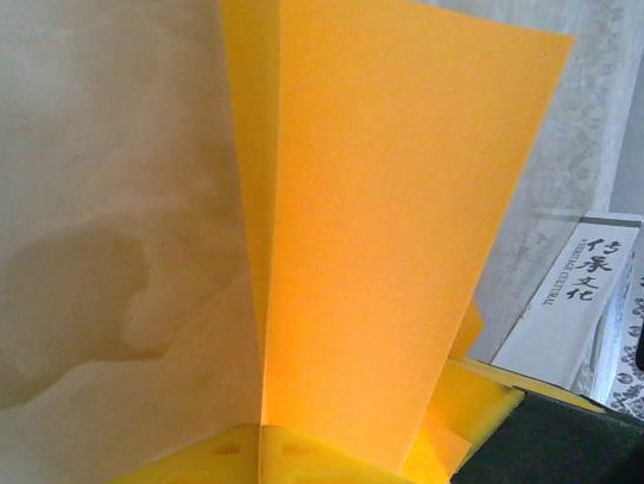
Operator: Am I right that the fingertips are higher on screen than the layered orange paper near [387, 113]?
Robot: no
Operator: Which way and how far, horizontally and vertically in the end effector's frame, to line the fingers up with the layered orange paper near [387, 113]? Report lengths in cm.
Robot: 3.1 centimeters right, 5.8 centimeters up
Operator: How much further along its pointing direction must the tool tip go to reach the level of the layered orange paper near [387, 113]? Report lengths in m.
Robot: 0.051 meters
